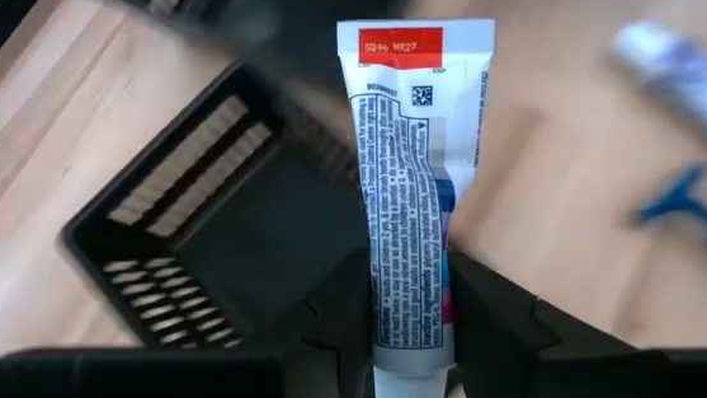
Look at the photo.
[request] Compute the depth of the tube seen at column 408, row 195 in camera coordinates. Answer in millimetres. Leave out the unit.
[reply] 86
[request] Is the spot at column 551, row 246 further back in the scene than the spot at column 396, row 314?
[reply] Yes.
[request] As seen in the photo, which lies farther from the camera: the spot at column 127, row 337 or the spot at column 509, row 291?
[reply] spot at column 127, row 337
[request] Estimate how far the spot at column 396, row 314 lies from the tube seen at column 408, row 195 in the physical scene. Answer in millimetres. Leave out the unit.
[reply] 25
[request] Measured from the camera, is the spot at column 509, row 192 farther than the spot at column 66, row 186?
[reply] No.
